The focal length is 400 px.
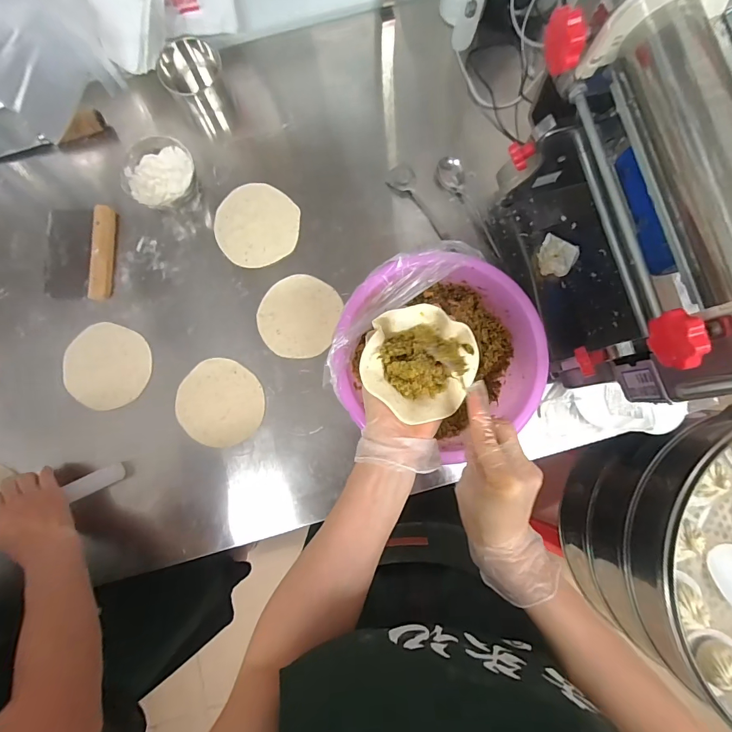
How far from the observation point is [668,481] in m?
0.614

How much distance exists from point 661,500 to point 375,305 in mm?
535

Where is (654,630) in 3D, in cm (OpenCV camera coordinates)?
(44.9, 41.1, 62.0)

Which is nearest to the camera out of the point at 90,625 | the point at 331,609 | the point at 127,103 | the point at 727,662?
the point at 331,609

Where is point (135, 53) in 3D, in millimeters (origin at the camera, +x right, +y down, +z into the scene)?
(-345, -467, 596)

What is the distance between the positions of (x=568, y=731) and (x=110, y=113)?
0.949 m

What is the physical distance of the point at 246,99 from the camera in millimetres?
731

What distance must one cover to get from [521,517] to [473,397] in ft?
0.359

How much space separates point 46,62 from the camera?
0.560 metres

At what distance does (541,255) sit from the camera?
24.28 inches

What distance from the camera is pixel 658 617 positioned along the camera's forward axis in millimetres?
605

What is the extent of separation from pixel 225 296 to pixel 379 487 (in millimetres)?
420

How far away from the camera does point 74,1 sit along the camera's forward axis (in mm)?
536

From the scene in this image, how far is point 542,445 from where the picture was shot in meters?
0.590

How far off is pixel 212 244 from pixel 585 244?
0.599 metres

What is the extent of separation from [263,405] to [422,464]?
1.026 ft

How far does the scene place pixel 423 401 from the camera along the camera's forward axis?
1.288 ft

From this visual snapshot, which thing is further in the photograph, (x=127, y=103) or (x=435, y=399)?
(x=127, y=103)

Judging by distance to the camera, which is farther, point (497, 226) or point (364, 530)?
point (497, 226)

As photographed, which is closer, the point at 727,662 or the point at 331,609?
the point at 331,609

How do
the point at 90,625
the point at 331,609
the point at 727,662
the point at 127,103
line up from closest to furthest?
the point at 331,609 < the point at 90,625 < the point at 727,662 < the point at 127,103

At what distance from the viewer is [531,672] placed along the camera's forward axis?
27.6 cm

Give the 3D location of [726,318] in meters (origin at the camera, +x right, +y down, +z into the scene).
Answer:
(0.265, -0.035, 0.293)
